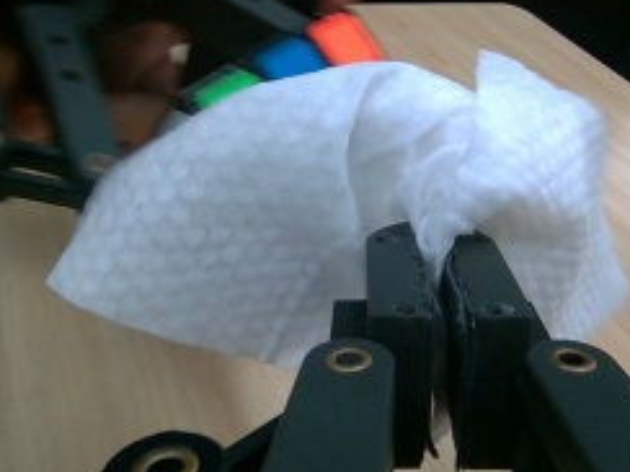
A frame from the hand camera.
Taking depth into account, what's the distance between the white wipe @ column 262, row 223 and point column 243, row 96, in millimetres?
24

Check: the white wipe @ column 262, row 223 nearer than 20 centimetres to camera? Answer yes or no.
Yes.

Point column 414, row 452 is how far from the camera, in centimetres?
7.6

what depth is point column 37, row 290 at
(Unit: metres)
0.261

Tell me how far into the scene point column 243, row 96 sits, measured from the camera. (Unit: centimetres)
10.7

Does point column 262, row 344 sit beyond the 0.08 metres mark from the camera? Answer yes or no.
Yes.

